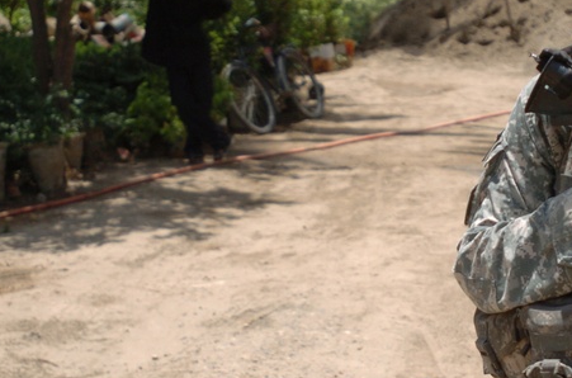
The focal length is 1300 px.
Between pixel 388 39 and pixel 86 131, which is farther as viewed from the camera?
pixel 388 39

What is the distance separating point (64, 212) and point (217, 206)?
42.2 inches

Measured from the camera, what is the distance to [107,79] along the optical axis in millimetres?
11349

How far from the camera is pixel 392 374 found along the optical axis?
607cm

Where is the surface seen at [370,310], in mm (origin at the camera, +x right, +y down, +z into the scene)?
(452, 644, 6875)

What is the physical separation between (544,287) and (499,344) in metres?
0.22

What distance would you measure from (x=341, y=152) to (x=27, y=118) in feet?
9.19

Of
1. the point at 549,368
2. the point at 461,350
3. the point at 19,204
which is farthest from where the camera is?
the point at 19,204

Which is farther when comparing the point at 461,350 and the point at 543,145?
the point at 461,350

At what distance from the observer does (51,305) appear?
7179 millimetres

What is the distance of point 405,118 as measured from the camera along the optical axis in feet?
42.8

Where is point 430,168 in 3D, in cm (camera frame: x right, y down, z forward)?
(116, -17, 1035)

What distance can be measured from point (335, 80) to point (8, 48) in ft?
19.3

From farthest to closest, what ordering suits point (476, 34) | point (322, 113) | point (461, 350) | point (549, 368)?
point (476, 34) → point (322, 113) → point (461, 350) → point (549, 368)

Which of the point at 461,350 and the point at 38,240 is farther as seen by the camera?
the point at 38,240

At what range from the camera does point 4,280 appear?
7.68 meters

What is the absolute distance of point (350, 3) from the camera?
62.4 ft

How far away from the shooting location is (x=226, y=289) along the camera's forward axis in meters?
7.37

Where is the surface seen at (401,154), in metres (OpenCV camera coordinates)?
(0.98, -0.30, 10.99)

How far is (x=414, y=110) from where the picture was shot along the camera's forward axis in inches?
536

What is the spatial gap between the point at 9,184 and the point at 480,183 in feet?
23.8

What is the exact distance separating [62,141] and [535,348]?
752cm

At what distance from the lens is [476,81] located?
1587 centimetres
